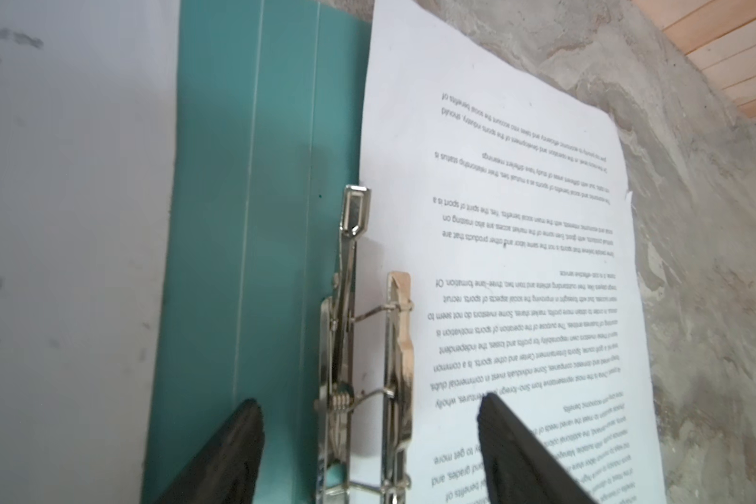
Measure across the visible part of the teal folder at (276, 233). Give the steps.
Real size ≈ 5.2 cm
Opposite edges: (171, 225), (336, 238)
Size in pixels = √((336 − 171)² + (238 − 225)²) = 166 px
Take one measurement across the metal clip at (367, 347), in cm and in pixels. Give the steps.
Real size ≈ 3.2 cm
Opposite edges: (320, 346), (413, 348)
Size in pixels = √((413 − 320)² + (348 − 346)²) = 93 px
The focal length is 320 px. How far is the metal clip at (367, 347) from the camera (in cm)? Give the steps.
Distance = focal length × real size ÷ size in pixels = 320 × 3.2 ÷ 93 = 11.0 cm
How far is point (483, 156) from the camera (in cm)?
16.2
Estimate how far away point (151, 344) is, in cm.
8.8
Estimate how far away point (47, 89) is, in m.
0.08
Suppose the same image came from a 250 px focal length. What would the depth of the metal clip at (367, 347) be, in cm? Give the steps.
Distance = focal length × real size ÷ size in pixels = 250 × 3.2 ÷ 93 = 8.6 cm
